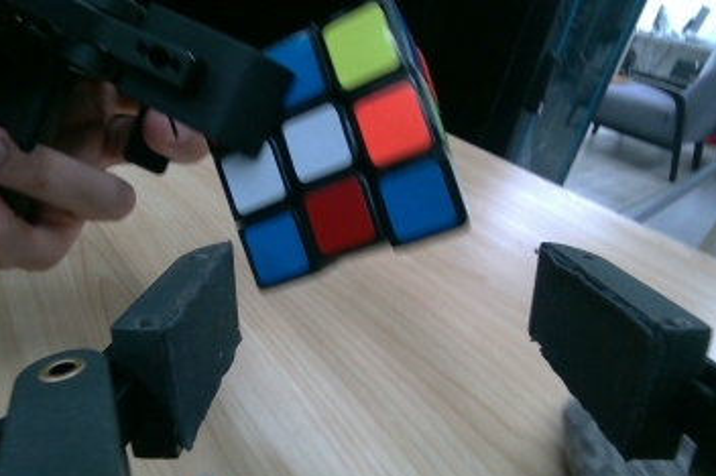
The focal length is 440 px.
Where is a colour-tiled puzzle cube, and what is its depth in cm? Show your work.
Location: (344, 188)
Edge pixels: (293, 34), (364, 247)
Span in pixels = √((364 − 293)² + (247 − 34)²) = 225 px
True span ≈ 5.6 cm
Distance from the camera = focal length × true span / span in pixels = 440 × 5.6 / 225 = 11.0 cm
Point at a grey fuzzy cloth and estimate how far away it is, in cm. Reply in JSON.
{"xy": [599, 462], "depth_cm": 18.4}
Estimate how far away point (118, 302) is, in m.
0.247
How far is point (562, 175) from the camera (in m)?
1.911
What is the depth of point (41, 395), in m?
0.055
